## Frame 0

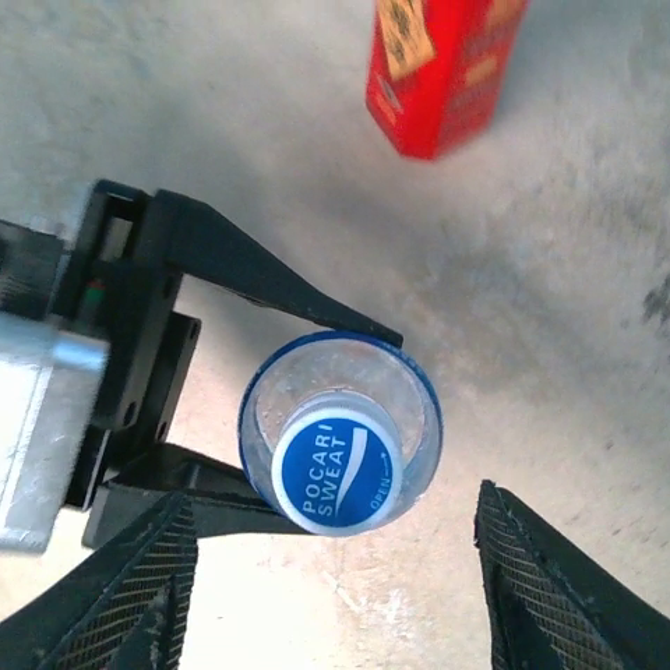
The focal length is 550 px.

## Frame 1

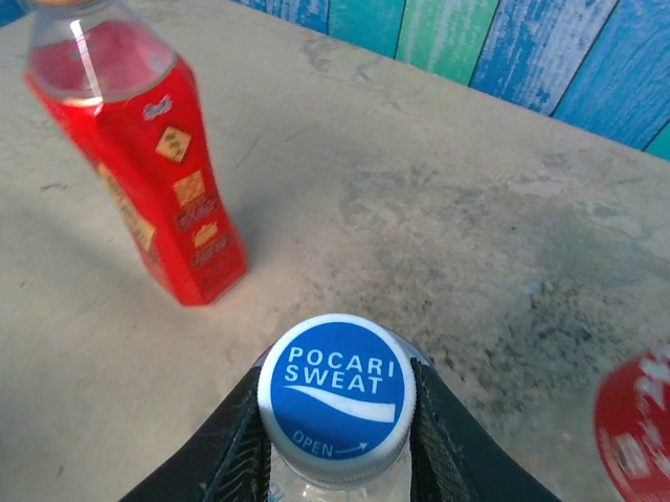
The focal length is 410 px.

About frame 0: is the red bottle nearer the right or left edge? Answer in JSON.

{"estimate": "right"}

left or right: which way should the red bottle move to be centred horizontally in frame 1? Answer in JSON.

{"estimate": "right"}

